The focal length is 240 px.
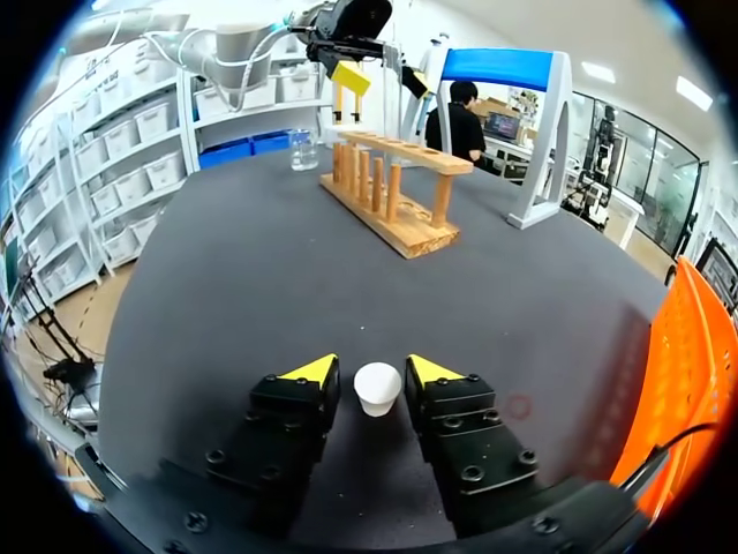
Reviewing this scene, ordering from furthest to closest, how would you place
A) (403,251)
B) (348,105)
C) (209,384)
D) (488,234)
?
1. (348,105)
2. (488,234)
3. (403,251)
4. (209,384)

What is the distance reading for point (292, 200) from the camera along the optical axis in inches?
12.94

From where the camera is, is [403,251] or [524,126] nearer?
[403,251]

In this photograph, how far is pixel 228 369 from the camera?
0.124 meters

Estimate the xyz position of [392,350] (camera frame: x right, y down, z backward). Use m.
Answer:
(0.012, 0.050, -0.144)

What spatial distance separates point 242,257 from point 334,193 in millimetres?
167

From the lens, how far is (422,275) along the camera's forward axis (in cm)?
20.1

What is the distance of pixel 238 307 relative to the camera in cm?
16.6

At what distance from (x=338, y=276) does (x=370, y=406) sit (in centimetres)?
11.8

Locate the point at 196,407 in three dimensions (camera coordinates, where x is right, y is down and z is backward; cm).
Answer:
(-10.6, 8.3, -9.9)

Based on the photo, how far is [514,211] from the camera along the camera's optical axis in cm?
28.1

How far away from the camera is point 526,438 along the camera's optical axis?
0.296 feet

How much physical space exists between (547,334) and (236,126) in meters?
2.522

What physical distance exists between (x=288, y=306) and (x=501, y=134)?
7.723 feet

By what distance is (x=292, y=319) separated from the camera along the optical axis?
16.1 cm

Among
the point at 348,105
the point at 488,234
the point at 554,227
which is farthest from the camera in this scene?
the point at 348,105

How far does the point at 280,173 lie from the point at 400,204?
12.05 inches

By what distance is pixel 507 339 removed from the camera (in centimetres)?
14.6

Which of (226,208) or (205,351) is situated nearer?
(205,351)

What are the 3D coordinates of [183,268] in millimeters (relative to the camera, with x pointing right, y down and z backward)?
(-202, -1, -201)

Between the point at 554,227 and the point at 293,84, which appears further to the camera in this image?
the point at 293,84

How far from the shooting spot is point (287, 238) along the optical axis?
0.803 feet

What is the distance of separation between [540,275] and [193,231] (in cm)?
42.2
